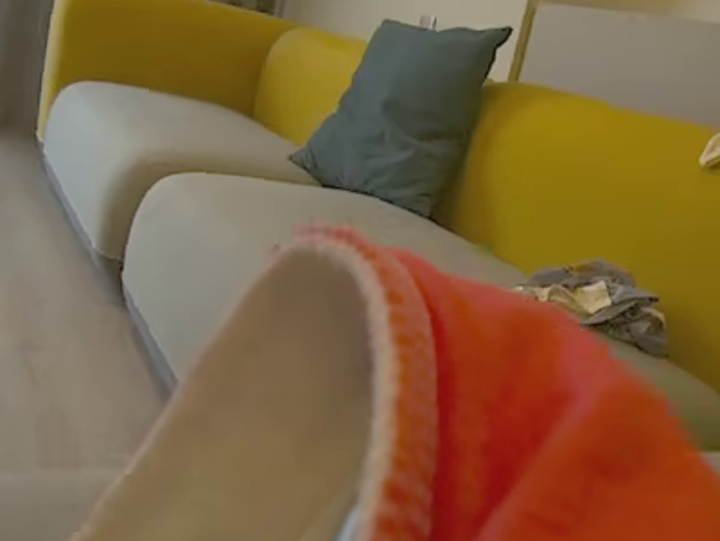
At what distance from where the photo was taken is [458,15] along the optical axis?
2.437 meters

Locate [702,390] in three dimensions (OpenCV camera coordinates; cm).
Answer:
(42.2, 15.1, 106.5)

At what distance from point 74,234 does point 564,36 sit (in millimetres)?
1293

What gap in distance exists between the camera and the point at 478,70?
1.724 metres

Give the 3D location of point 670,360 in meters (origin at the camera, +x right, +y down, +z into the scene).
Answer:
(0.422, 0.124, 1.178)

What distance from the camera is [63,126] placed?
250.5cm

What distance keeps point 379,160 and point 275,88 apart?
1.030 metres

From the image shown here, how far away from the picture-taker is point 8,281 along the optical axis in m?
1.935

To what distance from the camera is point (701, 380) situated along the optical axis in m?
1.094

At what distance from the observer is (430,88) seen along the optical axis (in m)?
1.746

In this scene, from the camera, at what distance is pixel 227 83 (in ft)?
9.376

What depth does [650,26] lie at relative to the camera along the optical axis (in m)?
1.634

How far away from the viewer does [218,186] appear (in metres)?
1.598

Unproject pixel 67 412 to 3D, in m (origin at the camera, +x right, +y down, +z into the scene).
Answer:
(-0.440, 0.215, 1.471)
